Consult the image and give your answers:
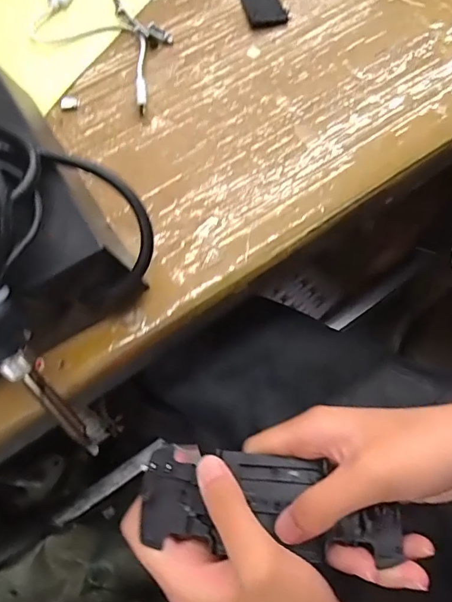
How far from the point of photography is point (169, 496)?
0.807 ft

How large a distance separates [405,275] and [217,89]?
67.5 cm

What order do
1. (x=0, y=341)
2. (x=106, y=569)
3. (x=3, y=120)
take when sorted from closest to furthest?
(x=0, y=341), (x=3, y=120), (x=106, y=569)

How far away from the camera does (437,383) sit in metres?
0.45

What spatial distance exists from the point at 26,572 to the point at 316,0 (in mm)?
777

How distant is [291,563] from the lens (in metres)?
0.22

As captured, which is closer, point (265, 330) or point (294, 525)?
point (294, 525)

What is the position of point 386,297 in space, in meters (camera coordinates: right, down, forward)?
(0.320, -0.008, 0.951)

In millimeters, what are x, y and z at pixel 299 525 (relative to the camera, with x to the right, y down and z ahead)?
(35, 106, 227)

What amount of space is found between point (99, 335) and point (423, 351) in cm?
72.7

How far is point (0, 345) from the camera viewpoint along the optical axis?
0.18 m

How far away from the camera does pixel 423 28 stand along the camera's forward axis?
31.2 cm

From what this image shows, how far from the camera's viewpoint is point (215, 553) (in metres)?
0.23

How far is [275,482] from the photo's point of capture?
246 mm

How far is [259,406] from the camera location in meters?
0.42

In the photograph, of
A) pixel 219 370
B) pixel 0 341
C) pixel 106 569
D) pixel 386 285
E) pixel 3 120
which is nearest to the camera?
pixel 0 341

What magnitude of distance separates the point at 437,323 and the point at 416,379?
1.385ft

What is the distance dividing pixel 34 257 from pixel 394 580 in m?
0.21

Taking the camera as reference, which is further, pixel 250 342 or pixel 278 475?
pixel 250 342

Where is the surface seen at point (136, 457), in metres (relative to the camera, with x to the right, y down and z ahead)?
(-0.148, 0.260, 0.800)

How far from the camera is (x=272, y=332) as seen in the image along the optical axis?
44.2 cm

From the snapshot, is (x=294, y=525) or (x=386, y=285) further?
(x=386, y=285)

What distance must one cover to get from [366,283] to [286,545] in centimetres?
73.3
